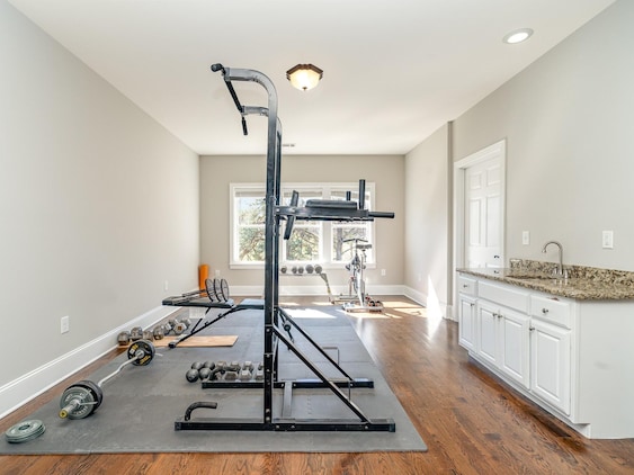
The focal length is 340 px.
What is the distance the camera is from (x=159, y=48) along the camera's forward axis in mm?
2771

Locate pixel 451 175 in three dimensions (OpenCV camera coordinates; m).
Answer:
(1.84, -0.86, 4.76)

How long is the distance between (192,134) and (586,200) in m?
4.85

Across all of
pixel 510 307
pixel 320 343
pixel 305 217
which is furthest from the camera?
pixel 320 343

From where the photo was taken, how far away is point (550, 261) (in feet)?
9.57

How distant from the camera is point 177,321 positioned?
3.95 m

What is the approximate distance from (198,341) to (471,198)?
3.72 meters

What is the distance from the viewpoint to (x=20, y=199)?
7.48ft

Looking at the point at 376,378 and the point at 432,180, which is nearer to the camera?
the point at 376,378

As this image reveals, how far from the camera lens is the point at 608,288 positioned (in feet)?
7.10

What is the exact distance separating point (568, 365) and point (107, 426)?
277 centimetres

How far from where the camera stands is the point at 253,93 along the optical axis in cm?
368

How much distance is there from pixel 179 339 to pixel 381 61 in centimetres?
337

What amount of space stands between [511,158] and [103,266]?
416 cm

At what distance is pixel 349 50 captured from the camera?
2849 mm

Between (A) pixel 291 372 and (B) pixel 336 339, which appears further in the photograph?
(B) pixel 336 339

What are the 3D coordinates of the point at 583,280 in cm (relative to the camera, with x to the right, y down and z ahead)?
(190, 31, 251)

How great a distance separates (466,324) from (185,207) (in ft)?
15.1

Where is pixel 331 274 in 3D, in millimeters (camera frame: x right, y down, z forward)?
(277, 716, 6675)

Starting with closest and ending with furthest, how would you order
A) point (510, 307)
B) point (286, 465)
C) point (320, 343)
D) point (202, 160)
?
point (286, 465)
point (510, 307)
point (320, 343)
point (202, 160)

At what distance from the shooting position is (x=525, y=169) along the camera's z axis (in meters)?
3.23

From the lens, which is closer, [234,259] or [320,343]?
[320,343]

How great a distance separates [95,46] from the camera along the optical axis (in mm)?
2735
